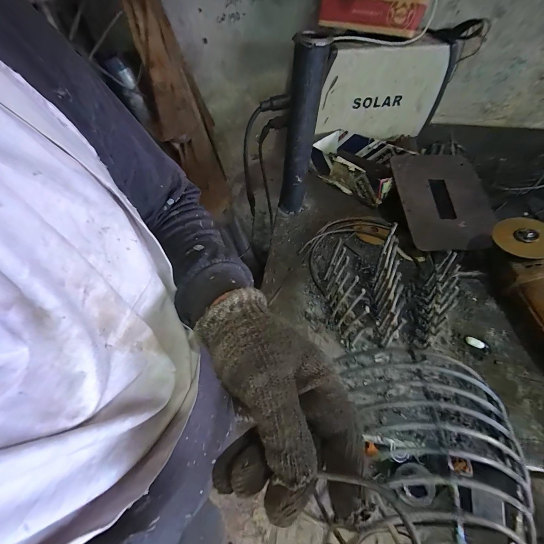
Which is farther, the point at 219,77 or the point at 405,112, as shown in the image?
the point at 219,77

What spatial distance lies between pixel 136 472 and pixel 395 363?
1.130ft

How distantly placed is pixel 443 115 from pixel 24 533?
1197mm

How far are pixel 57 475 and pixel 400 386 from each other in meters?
0.375

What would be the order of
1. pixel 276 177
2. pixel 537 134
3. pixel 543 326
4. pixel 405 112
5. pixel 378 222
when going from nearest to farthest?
pixel 543 326 → pixel 378 222 → pixel 405 112 → pixel 537 134 → pixel 276 177

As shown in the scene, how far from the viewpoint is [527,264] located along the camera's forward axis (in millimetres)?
411

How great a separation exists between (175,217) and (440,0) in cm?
84.2

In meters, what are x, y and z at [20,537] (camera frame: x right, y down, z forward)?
(-0.119, 0.126, 0.124)

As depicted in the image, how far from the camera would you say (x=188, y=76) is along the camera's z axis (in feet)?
2.476

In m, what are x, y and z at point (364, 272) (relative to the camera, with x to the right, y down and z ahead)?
(0.173, 0.000, 0.489)

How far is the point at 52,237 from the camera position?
14.2 centimetres

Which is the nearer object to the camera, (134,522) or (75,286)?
(75,286)

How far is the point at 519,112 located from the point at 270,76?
2.583 feet

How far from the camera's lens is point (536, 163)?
24.54 inches

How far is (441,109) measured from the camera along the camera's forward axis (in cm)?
84.4

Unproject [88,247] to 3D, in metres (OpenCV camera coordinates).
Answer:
(-0.115, -0.016, 0.164)

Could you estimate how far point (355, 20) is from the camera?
57.7 centimetres

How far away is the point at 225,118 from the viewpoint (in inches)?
38.85

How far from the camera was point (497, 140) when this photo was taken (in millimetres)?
802

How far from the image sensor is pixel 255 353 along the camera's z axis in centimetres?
17.2

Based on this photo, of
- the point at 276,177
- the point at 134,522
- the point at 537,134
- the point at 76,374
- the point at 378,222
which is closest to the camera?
the point at 76,374

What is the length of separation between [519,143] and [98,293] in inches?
43.46

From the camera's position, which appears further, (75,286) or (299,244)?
(299,244)
